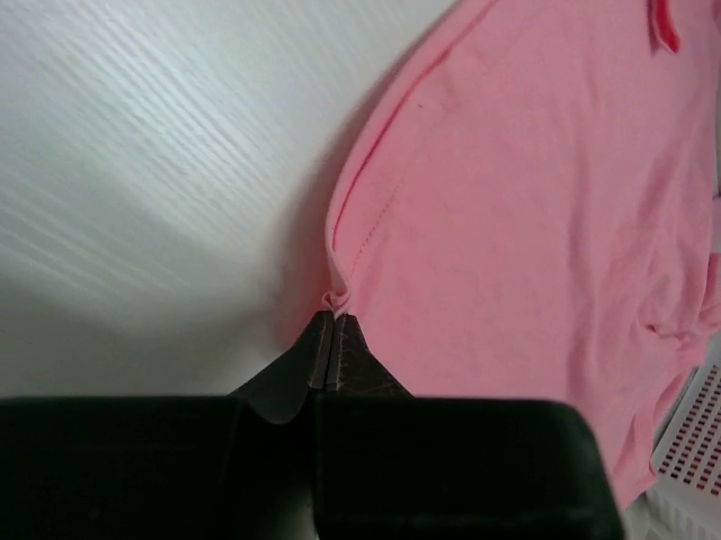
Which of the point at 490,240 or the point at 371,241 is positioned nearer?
the point at 371,241

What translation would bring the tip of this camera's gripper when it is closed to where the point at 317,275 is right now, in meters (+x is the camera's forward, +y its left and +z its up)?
(0.025, 0.008, 0.016)

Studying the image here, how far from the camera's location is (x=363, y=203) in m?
0.179

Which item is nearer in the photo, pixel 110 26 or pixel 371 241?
pixel 110 26

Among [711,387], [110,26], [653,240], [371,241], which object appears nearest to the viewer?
[110,26]

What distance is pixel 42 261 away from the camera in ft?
0.384

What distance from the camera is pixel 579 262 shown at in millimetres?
303

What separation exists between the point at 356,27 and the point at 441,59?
0.046m

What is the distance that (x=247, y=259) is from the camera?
0.154 m

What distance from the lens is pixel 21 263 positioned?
0.114 m

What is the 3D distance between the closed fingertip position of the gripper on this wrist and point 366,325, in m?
0.050

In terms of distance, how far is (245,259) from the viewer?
15.4cm

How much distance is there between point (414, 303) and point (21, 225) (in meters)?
0.155

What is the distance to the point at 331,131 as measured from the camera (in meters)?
0.163

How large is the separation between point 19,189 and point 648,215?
400 mm

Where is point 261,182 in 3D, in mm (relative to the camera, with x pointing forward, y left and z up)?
(151, 31, 31)

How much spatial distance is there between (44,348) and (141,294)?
2.9 cm

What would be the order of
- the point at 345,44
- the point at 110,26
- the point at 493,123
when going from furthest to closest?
the point at 493,123
the point at 345,44
the point at 110,26

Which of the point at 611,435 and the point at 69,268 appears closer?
the point at 69,268

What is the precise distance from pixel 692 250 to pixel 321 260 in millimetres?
420

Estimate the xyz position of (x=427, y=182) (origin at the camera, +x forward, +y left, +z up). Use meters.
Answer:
(0.200, -0.034, 0.041)

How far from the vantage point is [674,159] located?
0.358 metres

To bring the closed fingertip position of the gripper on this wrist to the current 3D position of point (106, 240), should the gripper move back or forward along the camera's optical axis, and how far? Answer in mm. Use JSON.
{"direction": "back", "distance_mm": 24}

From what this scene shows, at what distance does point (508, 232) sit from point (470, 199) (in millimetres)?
41

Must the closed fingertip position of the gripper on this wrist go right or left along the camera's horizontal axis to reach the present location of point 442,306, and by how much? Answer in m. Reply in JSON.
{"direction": "right", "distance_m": 0.052}

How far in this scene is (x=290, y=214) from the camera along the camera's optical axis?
0.526ft

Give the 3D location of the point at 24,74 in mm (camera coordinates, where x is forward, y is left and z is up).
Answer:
(106, 79, 48)
